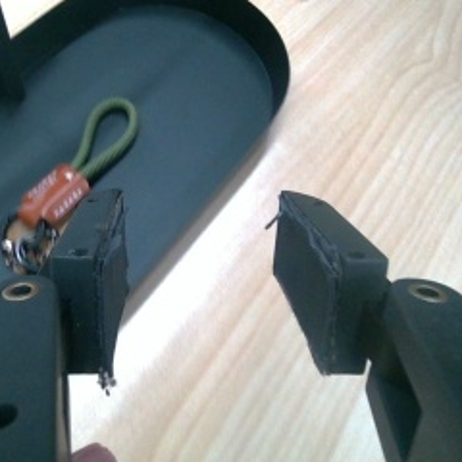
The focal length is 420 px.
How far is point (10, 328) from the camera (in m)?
0.065
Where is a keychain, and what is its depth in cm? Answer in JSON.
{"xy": [51, 199], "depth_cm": 22.9}
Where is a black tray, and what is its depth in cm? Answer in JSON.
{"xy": [187, 56], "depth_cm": 29.6}
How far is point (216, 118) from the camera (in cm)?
27.9
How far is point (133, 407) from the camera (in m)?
0.208
